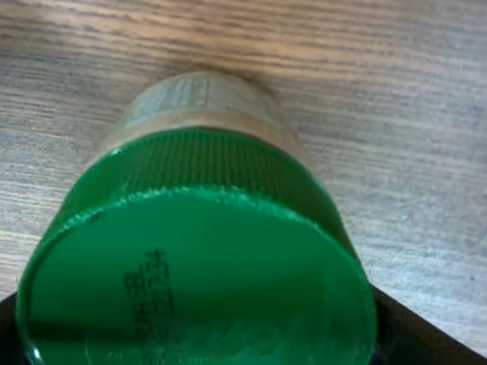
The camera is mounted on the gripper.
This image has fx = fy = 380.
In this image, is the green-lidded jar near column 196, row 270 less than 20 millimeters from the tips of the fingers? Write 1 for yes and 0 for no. 0
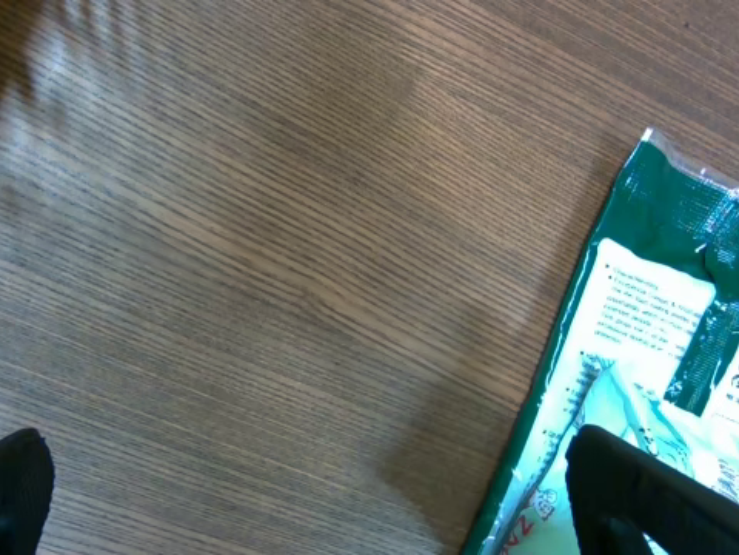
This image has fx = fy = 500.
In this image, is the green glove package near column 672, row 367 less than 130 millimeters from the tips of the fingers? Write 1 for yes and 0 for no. 0
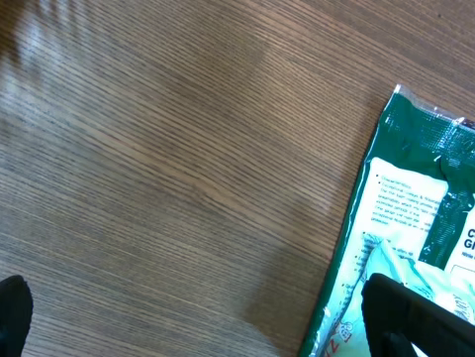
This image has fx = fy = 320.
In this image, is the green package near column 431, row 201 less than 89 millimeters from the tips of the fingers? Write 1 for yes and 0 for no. 0
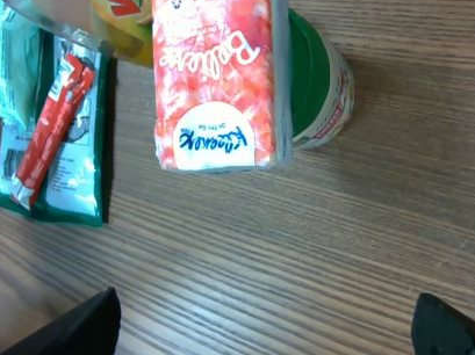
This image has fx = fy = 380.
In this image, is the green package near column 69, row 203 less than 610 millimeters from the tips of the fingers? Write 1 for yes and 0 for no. 1
